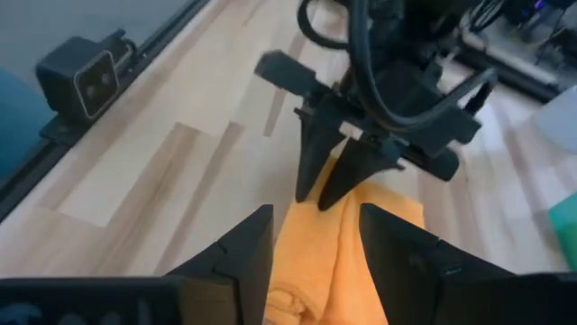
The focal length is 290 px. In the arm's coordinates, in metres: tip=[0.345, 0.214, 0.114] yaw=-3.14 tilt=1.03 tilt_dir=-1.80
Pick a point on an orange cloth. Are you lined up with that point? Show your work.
Orange cloth: at (321, 288)
Going straight down, the gripper lands at: (239, 290)
Gap right in the picture ≈ 0.061 m
Gap up in the picture ≈ 0.005 m
Picture right, in the arm's axes = (cos(yaw), sin(yaw)) = (cos(-3.14), sin(-3.14)) = (-1.000, -0.002)
Picture up, in the arm's axes = (-sin(yaw), cos(yaw)) = (0.002, -1.000)
Move = gap right * picture right + gap up * picture up = 0.061 * (-1.000, -0.002) + 0.005 * (0.002, -1.000) = (-0.061, -0.005) m
Goal = tip + move = (0.345, 0.214) + (-0.061, -0.005) = (0.284, 0.209) m
Distance to move = sqrt((-0.061)^2 + (-0.005)^2) = 0.061 m
Lined up (within 0.02 m)? 0.061 >= 0.02, so no
